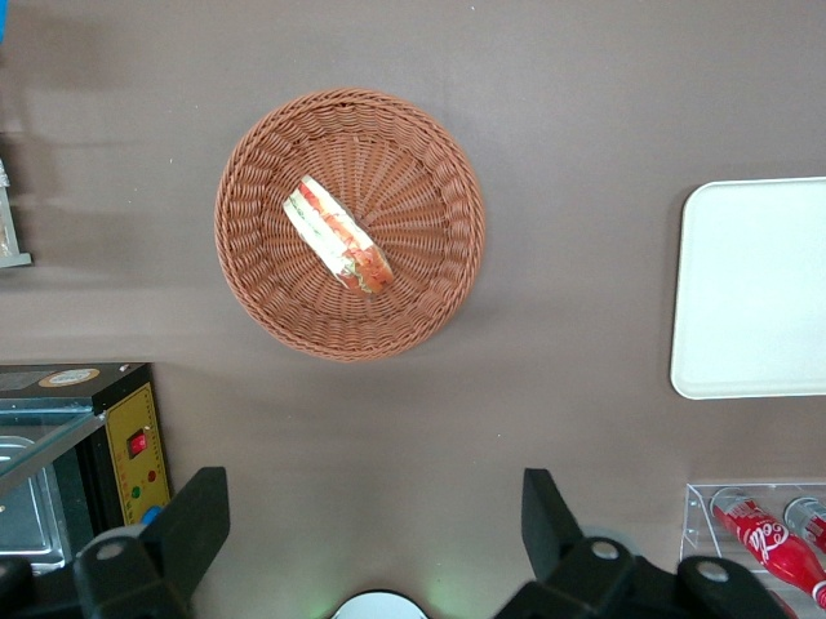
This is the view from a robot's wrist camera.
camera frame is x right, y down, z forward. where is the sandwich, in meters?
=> (-0.076, -0.078, 0.490)
